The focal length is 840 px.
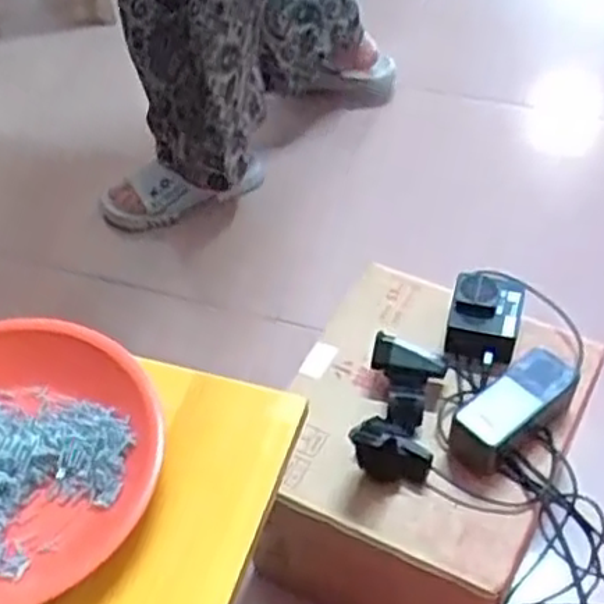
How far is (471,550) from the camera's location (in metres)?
0.73

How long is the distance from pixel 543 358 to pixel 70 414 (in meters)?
0.47

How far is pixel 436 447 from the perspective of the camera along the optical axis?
79.6cm

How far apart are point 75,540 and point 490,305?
0.53m

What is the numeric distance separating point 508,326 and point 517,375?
3.17 inches

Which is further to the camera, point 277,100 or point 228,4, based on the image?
point 277,100

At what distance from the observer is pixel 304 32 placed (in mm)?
1392

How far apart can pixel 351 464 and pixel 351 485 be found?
20 mm

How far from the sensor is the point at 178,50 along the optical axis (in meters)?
1.13

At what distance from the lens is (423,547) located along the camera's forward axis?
733mm

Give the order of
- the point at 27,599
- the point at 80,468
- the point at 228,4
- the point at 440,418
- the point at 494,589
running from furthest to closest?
the point at 228,4, the point at 440,418, the point at 494,589, the point at 80,468, the point at 27,599

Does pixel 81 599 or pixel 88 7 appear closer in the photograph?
pixel 81 599

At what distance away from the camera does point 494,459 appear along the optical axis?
772 millimetres

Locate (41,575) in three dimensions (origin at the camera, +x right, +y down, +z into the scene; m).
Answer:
(-0.140, 0.147, 0.439)

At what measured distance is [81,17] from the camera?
6.144ft

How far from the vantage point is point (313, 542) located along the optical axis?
80.4cm

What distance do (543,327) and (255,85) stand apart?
67.5 centimetres

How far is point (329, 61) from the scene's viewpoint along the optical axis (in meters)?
1.46

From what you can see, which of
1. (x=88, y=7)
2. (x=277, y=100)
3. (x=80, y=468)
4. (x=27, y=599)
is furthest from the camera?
(x=88, y=7)

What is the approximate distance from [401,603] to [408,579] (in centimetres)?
7.4

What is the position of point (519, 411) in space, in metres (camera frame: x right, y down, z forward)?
(0.202, 0.102, 0.766)

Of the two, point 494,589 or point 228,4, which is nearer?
point 494,589

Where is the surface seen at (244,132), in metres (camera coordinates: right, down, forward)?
(-0.090, -0.263, 1.350)
